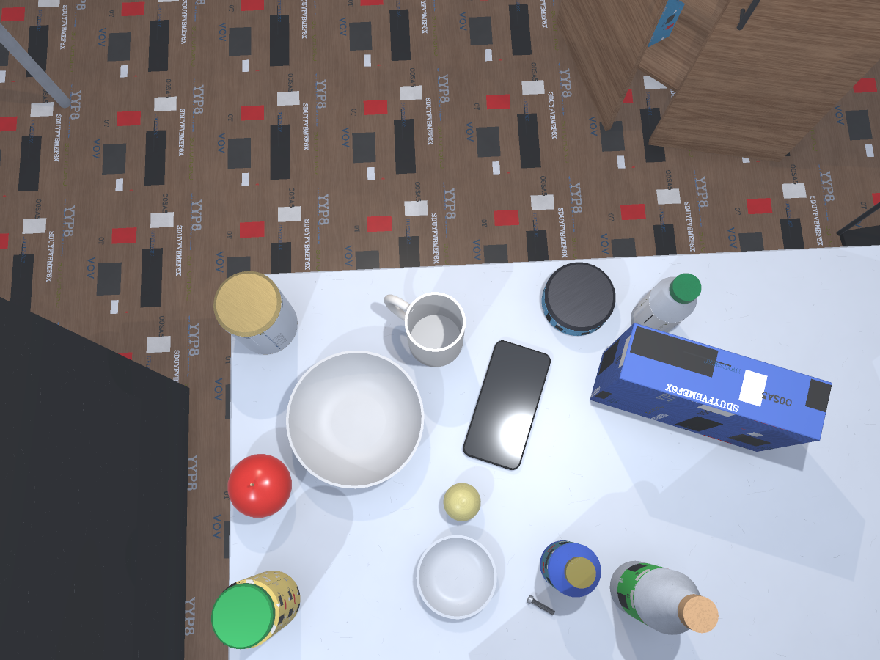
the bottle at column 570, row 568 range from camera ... 80.1 cm
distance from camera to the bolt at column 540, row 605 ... 89.8 cm
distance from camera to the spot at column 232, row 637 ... 75.9 cm
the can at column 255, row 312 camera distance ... 86.5 cm
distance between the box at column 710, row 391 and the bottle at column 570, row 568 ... 22.6 cm
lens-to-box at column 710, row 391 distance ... 79.3 cm
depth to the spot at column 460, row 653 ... 89.3 cm
